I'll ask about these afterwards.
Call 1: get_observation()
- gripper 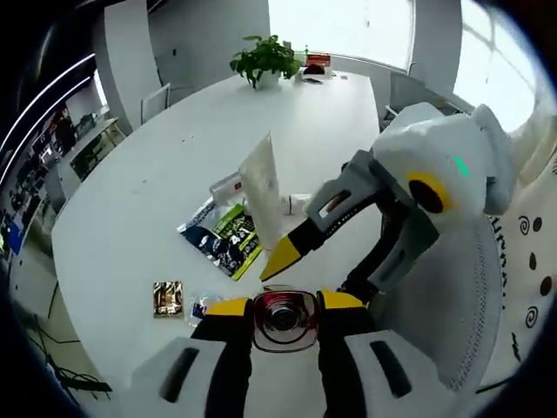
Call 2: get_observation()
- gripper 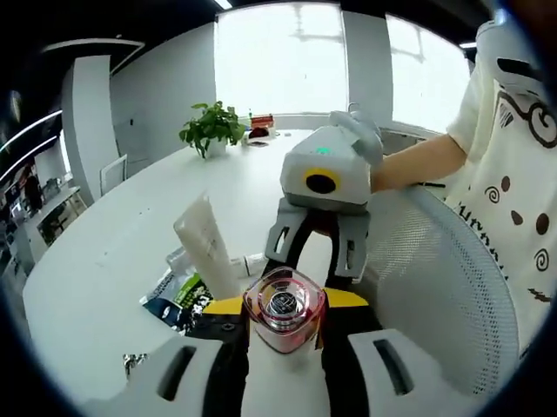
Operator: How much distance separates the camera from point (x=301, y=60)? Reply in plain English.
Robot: From the viewpoint of this photo, point (x=301, y=60) is 181.8 cm away.
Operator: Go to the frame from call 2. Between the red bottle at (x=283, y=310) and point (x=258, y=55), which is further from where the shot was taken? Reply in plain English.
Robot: Measured from the camera, the farther of point (x=258, y=55) and the red bottle at (x=283, y=310) is point (x=258, y=55).
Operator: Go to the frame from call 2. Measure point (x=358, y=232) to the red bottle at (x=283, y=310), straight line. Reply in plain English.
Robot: The segment joining point (x=358, y=232) and the red bottle at (x=283, y=310) has a length of 10.1 cm.
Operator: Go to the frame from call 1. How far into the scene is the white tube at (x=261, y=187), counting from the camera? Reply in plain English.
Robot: The estimated depth of the white tube at (x=261, y=187) from the camera is 16.0 cm.
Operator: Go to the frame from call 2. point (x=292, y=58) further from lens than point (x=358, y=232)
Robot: yes
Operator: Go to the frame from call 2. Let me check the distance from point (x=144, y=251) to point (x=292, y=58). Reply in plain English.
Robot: Going straight from point (x=144, y=251) to point (x=292, y=58) covers 256.9 cm.
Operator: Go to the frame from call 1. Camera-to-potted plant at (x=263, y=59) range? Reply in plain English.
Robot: The range from the camera to the potted plant at (x=263, y=59) is 69.7 cm.
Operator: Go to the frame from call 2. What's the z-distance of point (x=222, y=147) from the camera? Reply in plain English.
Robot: Looking through the camera, point (x=222, y=147) is about 99.5 cm away.
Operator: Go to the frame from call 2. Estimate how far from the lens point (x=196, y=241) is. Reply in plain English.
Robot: The camera sees point (x=196, y=241) at a depth of 13.5 cm.
